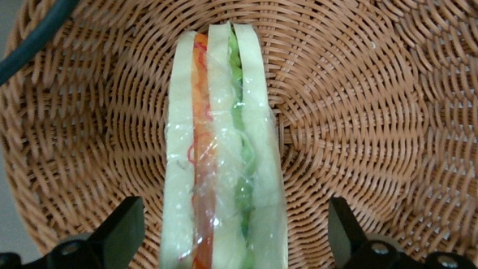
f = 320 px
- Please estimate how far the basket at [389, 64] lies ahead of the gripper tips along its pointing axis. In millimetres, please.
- The basket at [389, 64]: 43 millimetres.
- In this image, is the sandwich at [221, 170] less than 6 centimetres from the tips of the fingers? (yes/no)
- Yes.
